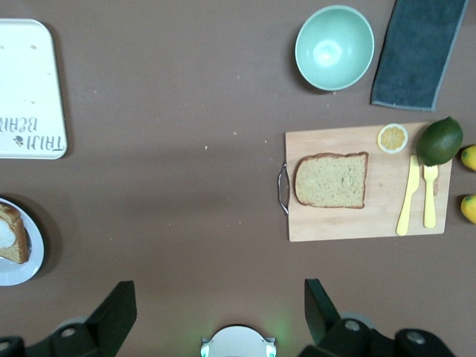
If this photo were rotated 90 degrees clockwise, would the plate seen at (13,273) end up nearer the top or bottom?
Top.

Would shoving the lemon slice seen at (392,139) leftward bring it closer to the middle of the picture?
Yes.

